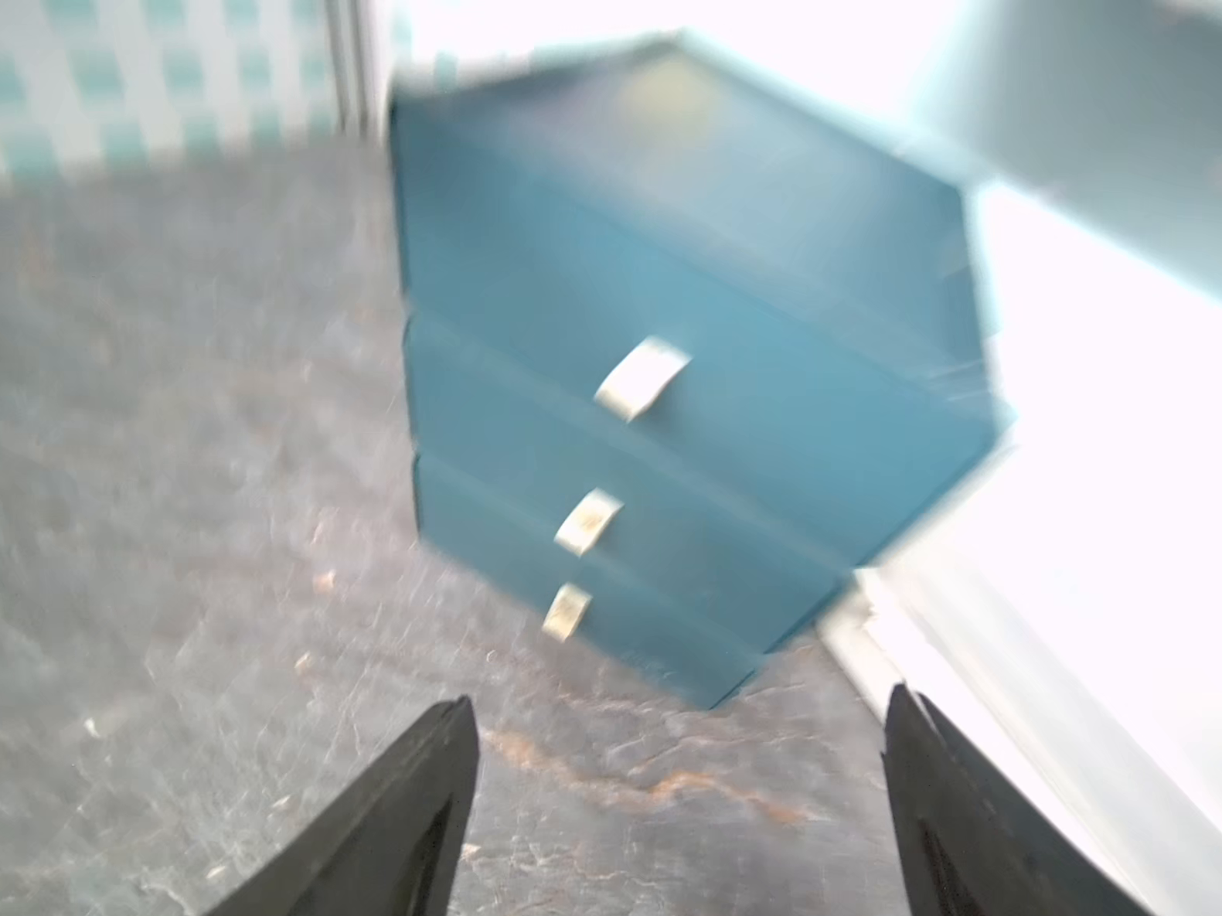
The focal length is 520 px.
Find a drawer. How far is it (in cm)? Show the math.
Position in the image: (695, 662)
Edges: (415, 488), (736, 687)
Apparent size = √((736 − 415)² + (687 − 488)²) = 378 px
Real size ≈ 18.5 cm
Distance = focal length × real size ÷ apparent size = 520 × 18.5 ÷ 378 = 25.4 cm
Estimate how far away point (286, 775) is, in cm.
21.9
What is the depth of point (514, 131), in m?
0.146
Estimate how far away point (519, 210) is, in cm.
15.0
